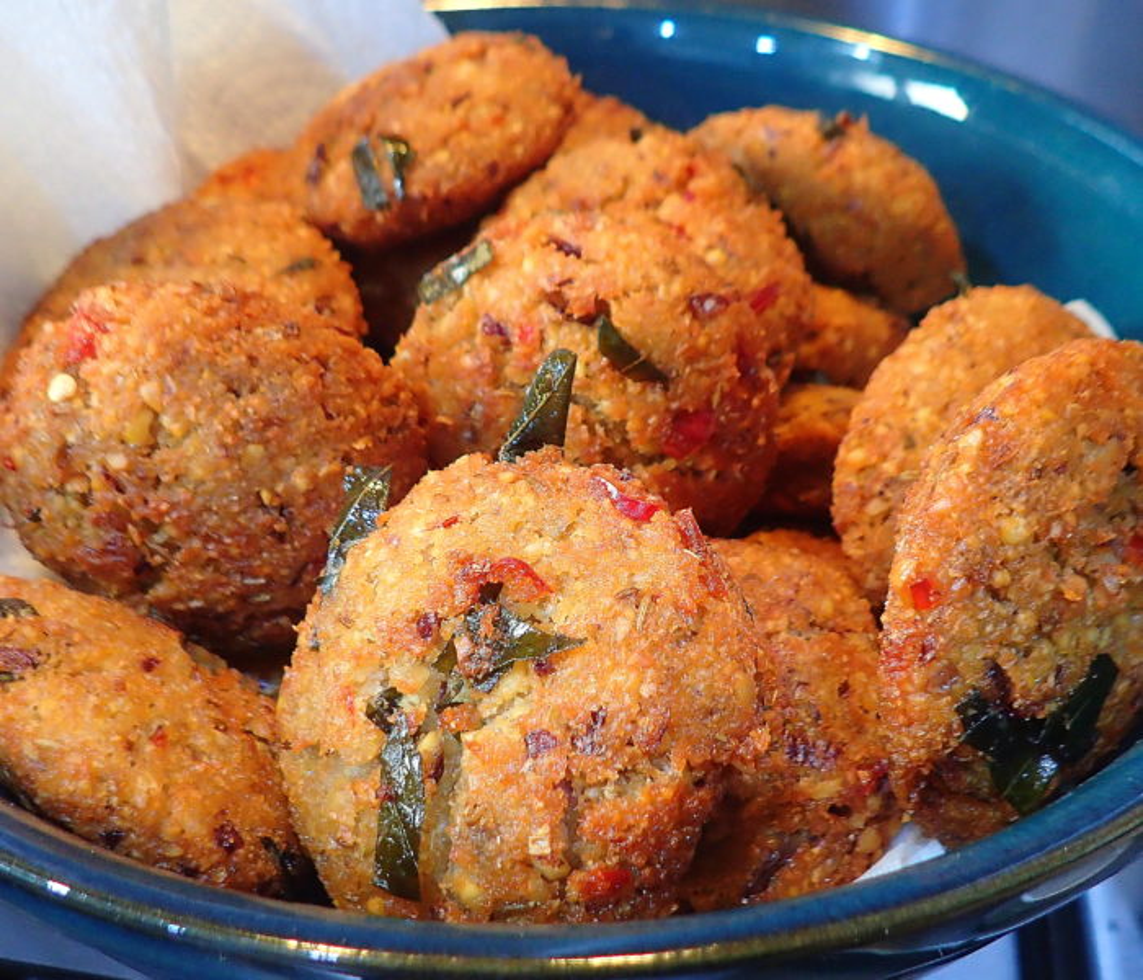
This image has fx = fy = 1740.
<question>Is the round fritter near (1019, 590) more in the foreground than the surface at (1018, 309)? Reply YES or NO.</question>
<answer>YES</answer>
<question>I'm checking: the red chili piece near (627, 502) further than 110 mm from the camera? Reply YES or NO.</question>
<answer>YES</answer>
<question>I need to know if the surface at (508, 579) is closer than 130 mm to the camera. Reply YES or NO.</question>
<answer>NO</answer>
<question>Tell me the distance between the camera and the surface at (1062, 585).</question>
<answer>178 mm</answer>
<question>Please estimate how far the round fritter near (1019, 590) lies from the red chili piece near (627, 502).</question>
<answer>42 mm</answer>
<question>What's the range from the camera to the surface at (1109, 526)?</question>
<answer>179 mm</answer>
